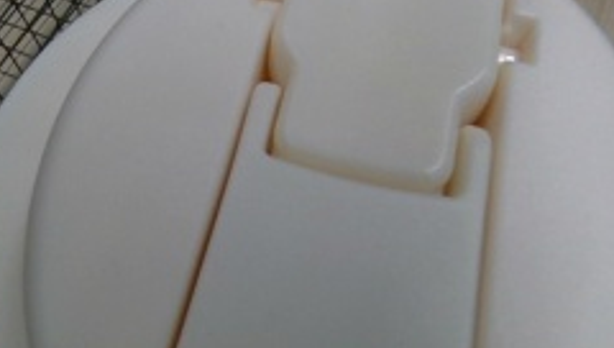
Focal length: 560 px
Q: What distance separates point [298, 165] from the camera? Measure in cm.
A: Its depth is about 6.4 cm.
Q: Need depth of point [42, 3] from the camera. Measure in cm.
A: About 27.6 cm.
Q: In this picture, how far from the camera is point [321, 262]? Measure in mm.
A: 58 mm from the camera.
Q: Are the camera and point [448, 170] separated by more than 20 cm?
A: No
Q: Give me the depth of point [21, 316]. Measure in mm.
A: About 62 mm.
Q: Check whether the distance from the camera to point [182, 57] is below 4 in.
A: Yes
